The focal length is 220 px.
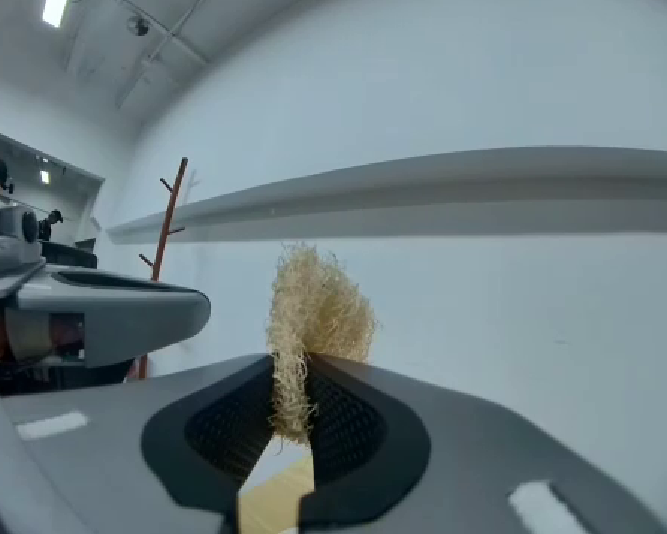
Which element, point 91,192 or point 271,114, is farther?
point 91,192

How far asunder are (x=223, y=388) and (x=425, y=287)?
56.0 cm

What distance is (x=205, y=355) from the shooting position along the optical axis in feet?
2.895

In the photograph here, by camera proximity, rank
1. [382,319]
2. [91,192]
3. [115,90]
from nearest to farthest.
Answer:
[382,319], [115,90], [91,192]

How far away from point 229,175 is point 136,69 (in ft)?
8.360

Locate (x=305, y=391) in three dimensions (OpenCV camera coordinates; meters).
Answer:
(-0.012, 0.059, 0.101)

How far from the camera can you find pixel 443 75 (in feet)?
1.517

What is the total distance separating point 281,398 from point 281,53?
1334 mm

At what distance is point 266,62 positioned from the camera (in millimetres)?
850

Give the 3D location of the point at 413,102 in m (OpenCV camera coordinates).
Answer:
(0.223, -0.415, 0.495)

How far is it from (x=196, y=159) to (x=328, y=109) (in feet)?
2.556

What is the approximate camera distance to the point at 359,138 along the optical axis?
0.552 metres

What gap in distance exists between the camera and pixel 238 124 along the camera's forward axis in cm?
83.4

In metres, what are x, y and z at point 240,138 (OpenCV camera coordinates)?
(-0.382, -0.544, 0.804)

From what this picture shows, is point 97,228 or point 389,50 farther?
point 97,228

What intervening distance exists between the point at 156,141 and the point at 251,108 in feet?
4.650

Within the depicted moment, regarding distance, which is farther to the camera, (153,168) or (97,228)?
(97,228)

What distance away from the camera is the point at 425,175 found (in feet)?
1.810

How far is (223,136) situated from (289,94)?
38.9 centimetres

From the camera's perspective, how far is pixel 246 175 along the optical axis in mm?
737

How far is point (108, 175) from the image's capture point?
183.8 centimetres

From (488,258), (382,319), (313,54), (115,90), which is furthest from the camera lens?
(115,90)

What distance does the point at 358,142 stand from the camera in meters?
0.552
